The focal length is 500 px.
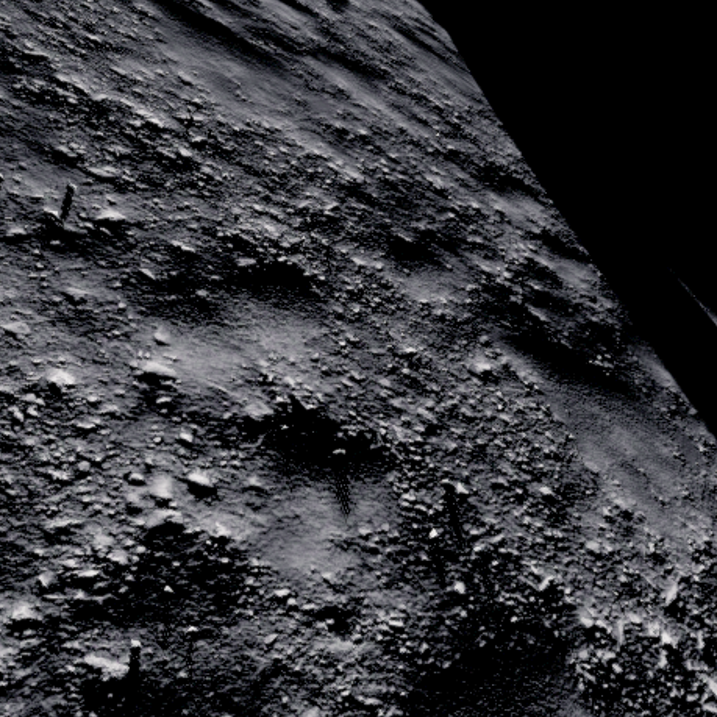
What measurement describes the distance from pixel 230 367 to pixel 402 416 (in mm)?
941

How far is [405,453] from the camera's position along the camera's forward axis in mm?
2490

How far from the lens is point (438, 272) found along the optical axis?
380 cm

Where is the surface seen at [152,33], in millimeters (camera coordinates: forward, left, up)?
(3918, 1602, 2482)

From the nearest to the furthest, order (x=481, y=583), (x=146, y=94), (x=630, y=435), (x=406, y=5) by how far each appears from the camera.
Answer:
1. (x=481, y=583)
2. (x=146, y=94)
3. (x=630, y=435)
4. (x=406, y=5)

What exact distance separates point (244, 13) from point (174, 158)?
2.96 m

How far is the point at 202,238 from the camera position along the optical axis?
2.74 metres

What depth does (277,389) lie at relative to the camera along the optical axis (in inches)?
91.9

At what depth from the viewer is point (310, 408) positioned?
233 cm

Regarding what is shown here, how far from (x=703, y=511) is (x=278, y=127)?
413 centimetres

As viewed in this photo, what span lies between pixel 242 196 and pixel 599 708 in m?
3.24

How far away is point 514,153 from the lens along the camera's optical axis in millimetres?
6639

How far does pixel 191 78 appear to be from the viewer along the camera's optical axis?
3779 millimetres

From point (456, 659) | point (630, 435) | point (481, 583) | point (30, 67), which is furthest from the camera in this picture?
point (630, 435)

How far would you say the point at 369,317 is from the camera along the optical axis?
3046 millimetres

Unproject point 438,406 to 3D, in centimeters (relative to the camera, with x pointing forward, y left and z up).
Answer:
(285, -44, -28)

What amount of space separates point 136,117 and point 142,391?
207 cm

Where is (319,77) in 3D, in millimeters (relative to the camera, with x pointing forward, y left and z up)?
(5037, 404, 2693)

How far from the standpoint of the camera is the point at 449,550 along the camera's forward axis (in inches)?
88.6

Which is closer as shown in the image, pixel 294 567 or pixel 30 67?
pixel 294 567

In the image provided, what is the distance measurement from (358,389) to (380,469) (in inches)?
18.1

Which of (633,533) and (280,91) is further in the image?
(280,91)

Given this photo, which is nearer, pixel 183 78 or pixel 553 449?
pixel 553 449
